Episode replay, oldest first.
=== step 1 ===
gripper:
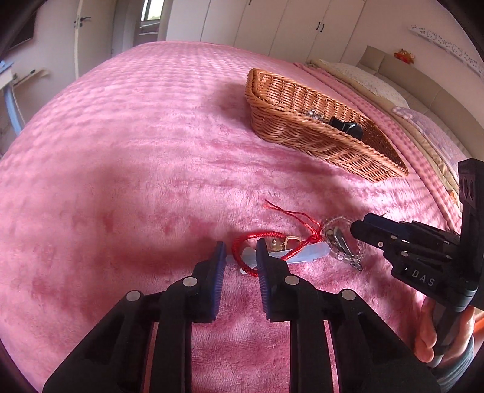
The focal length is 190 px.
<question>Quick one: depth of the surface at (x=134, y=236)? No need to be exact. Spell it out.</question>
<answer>four inches</answer>
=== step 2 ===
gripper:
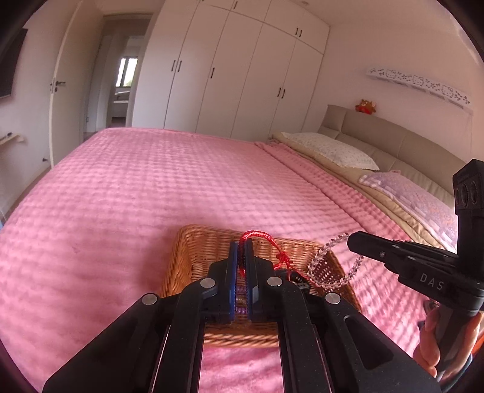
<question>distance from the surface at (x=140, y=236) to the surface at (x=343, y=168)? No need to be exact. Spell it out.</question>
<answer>forty-one inches</answer>
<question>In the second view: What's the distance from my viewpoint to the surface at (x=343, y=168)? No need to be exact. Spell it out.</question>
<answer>thirty-seven inches</answer>
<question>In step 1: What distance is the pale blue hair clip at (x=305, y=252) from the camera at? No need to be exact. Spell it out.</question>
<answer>five inches</answer>
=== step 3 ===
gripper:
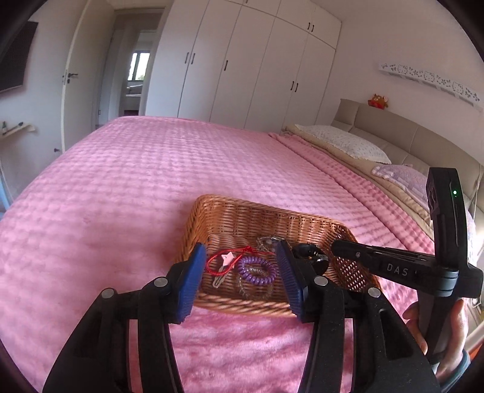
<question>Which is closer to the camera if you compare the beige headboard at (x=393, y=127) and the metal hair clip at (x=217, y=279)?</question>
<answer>the metal hair clip</answer>
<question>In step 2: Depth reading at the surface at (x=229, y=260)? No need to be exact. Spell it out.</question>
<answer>four inches</answer>
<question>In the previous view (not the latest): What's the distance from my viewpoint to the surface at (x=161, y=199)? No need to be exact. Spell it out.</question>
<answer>seventeen inches</answer>
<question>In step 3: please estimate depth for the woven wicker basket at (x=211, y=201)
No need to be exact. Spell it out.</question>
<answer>eleven inches</answer>
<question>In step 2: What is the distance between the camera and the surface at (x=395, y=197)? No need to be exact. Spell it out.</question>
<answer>twenty-six inches</answer>
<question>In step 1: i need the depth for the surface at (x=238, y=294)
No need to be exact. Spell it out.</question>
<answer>four inches</answer>
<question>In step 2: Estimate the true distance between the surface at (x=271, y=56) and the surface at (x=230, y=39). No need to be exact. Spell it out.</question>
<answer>twenty inches</answer>
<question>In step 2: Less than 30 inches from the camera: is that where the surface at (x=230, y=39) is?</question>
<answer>no</answer>
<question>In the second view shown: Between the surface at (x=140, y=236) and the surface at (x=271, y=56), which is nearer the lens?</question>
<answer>the surface at (x=140, y=236)</answer>
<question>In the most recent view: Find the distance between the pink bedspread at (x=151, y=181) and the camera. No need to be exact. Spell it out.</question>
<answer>fifteen inches</answer>
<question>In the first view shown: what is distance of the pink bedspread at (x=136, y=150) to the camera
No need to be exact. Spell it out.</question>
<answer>six inches</answer>
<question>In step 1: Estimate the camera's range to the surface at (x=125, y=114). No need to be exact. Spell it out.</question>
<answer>eight inches</answer>
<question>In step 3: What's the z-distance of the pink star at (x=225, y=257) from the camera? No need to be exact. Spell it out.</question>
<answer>ten inches</answer>
